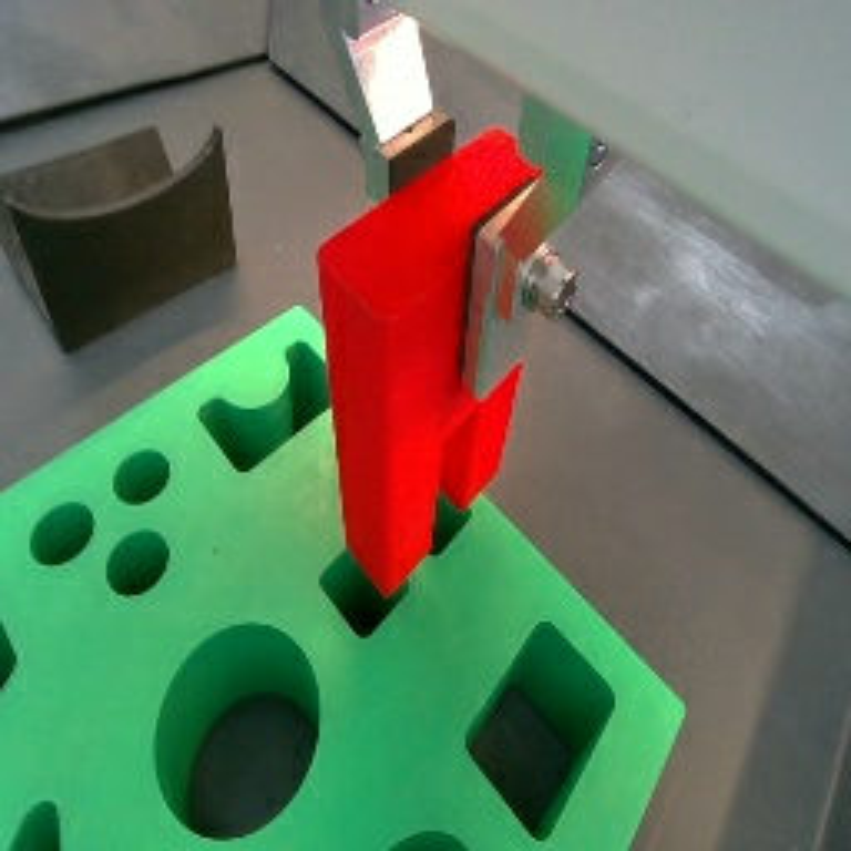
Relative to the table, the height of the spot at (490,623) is 2 in.
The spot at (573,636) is 2 in above the table.
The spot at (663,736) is 2 in above the table.
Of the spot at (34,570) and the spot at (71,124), the spot at (71,124) is lower.
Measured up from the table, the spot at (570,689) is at 1 in.
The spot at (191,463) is 2 in above the table.
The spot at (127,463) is 2 in above the table.
